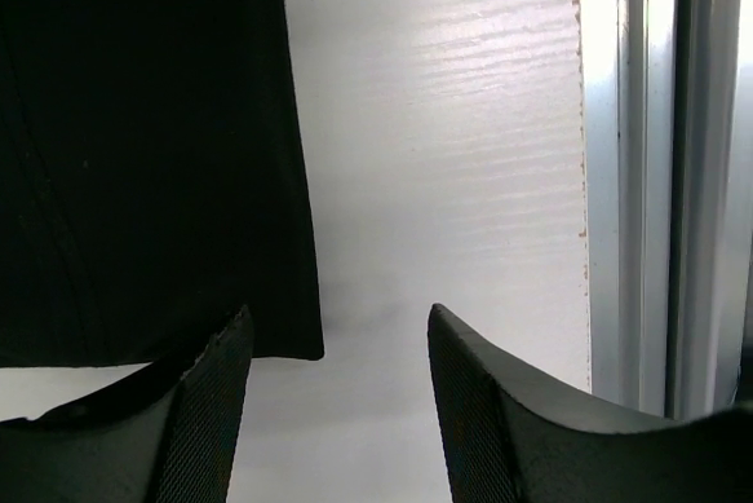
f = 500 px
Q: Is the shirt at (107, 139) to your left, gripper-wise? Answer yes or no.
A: Yes
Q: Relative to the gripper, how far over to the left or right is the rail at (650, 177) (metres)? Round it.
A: 0.10 m right.
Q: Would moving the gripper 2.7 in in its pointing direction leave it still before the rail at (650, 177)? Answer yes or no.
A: No
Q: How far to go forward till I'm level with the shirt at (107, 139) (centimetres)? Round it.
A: Roughly 4 cm.
